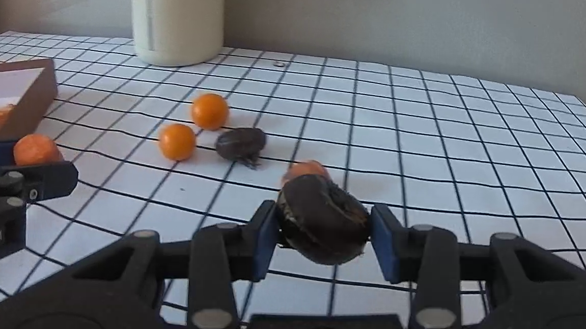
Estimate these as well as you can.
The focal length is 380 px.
When pixel columns are numbered from the right, which object has the smaller column index, the dark wrinkled fruit @ (322, 219) or the small orange fruit @ (208, 112)? Answer in JSON.

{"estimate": "the dark wrinkled fruit"}

True or false: from the camera, it is false that the dark wrinkled fruit @ (322, 219) is left of the small orange fruit @ (208, 112)? Answer in JSON.

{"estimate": "true"}

Scanning this photo from bottom to top, which of the small orange fruit @ (208, 112) or the dark wrinkled fruit @ (322, 219) do you reach last? Answer in JSON.

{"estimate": "the small orange fruit"}

